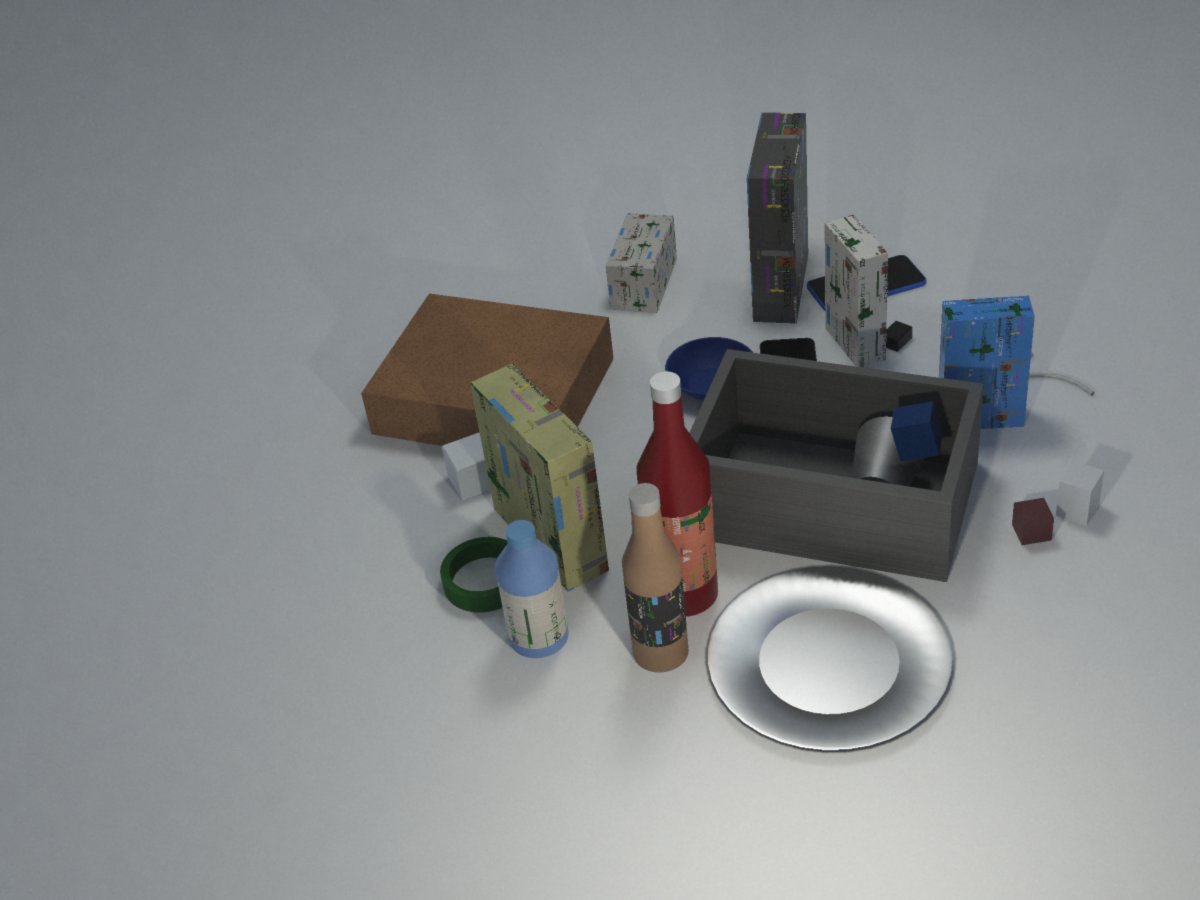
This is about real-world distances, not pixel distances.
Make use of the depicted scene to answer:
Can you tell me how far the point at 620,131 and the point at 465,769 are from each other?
1.24 m

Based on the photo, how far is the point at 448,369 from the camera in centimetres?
206.5

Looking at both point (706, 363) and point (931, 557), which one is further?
point (706, 363)

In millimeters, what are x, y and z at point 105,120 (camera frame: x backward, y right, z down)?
(-2777, -828, -552)

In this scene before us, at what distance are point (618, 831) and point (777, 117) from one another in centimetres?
98.7

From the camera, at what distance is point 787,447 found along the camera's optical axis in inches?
78.52

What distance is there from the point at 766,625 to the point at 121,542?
2.572ft

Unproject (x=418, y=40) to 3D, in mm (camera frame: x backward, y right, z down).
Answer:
(-2885, -316, -713)

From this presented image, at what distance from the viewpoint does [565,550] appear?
1.81m

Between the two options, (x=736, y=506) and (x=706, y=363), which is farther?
(x=706, y=363)

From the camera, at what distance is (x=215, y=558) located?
6.396ft

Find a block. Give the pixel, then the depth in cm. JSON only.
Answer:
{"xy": [1032, 521], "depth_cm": 181.8}

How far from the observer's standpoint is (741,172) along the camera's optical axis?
97.14 inches

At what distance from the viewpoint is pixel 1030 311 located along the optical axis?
1883 millimetres

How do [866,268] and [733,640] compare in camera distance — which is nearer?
[733,640]

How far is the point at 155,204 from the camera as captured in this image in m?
2.56

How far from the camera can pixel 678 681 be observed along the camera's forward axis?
1.74 m

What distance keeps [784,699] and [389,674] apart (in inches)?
16.73
